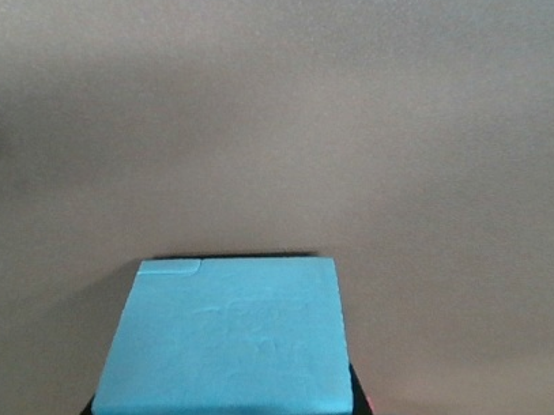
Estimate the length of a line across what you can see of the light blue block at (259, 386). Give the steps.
Real size ≈ 6.0 cm
Edge pixels: (100, 386), (350, 386)
Apparent size = 350 − 100 = 250 px
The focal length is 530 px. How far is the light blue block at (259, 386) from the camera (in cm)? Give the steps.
Distance from the camera = focal length × real size / apparent size = 530 × 6.0 / 250 = 12.7 cm
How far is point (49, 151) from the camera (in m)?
0.161
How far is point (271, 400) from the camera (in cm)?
12.4
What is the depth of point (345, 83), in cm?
15.9
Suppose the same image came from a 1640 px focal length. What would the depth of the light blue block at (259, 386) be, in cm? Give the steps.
Distance from the camera = focal length × real size / apparent size = 1640 × 6.0 / 250 = 39.4 cm
